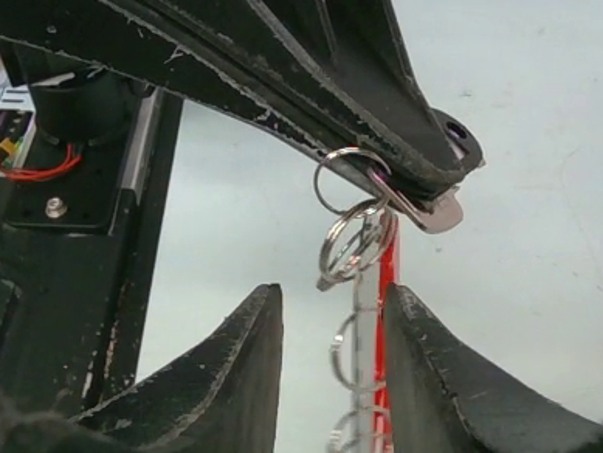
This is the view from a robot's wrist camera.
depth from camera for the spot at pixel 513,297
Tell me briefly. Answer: The spot at pixel 513,297 is at a depth of 44.7 centimetres.
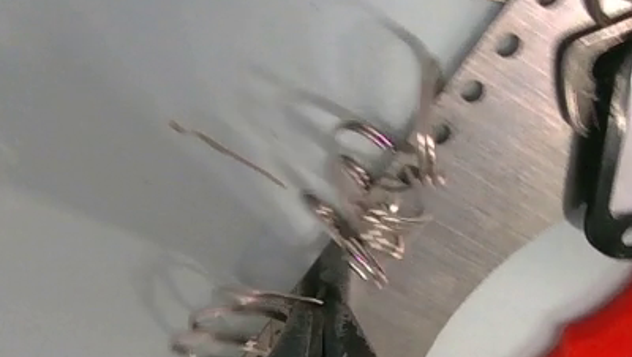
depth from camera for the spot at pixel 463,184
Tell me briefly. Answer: The spot at pixel 463,184 is at a depth of 13.4 centimetres.
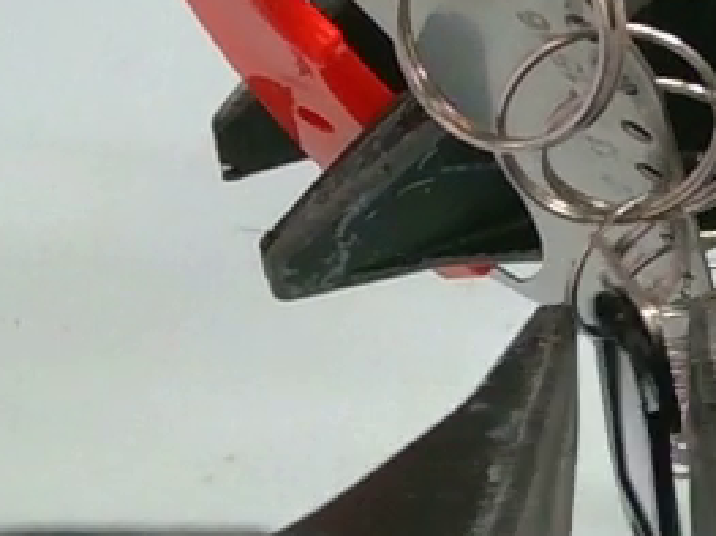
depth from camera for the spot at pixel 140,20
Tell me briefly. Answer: The spot at pixel 140,20 is at a depth of 80.2 centimetres.
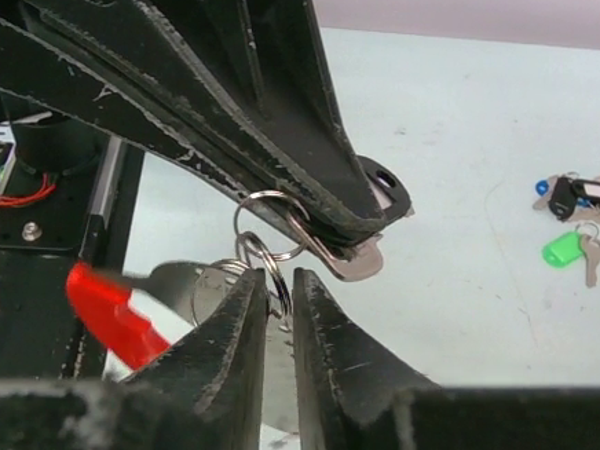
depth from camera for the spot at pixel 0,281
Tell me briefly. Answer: The spot at pixel 0,281 is at a depth of 42.0 centimetres.
